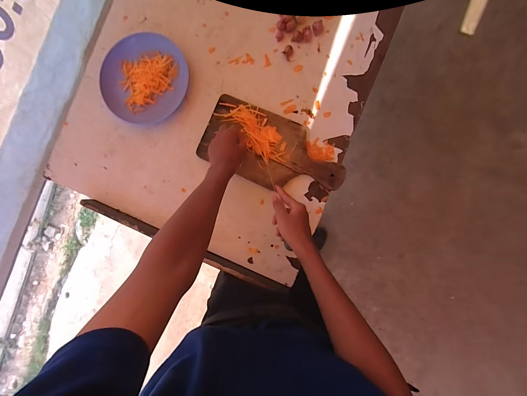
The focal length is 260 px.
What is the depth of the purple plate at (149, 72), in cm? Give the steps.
Edge pixels: (144, 32), (144, 124)
Physical size ~ 23.2 cm
Size in the image = 124 - 32 = 92 px
Depth = focal length * physical size / size in the image = 260 * 23.2 / 92 = 65.6 cm
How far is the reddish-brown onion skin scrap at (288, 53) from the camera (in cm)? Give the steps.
Edge pixels: (288, 44), (288, 61)
Physical size ~ 4.0 cm
Size in the image = 61 - 44 = 17 px
Depth = focal length * physical size / size in the image = 260 * 4.0 / 17 = 61.2 cm
